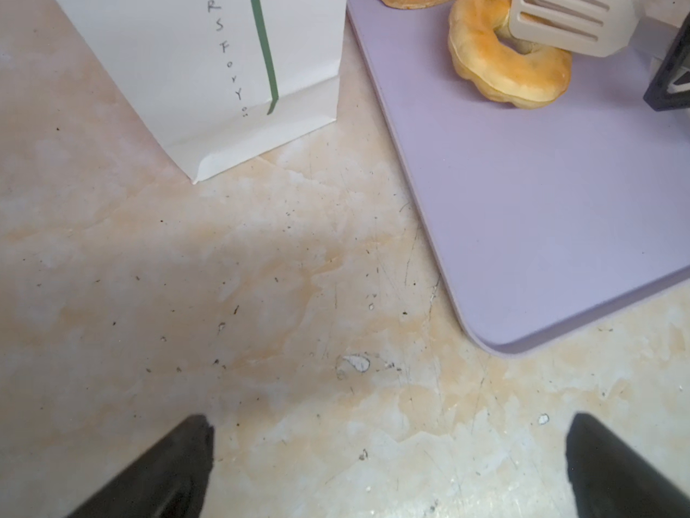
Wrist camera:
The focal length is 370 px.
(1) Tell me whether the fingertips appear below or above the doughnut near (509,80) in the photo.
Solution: Below.
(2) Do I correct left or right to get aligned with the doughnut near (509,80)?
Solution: Right.
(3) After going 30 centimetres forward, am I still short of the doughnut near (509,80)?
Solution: no
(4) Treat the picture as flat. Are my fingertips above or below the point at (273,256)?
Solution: Below.
